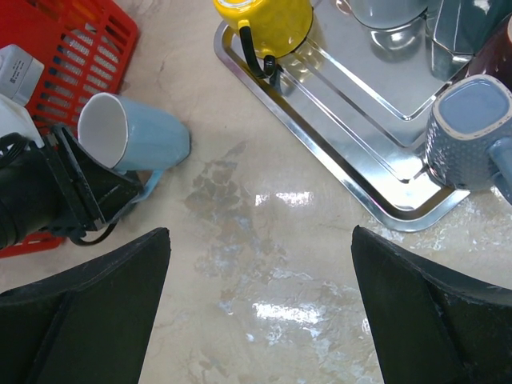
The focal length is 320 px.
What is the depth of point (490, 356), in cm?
6.1
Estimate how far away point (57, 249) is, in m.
0.519
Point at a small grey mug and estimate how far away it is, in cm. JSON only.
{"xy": [468, 150], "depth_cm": 21.0}
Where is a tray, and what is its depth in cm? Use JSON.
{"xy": [356, 91], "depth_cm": 33.2}
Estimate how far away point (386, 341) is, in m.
0.108
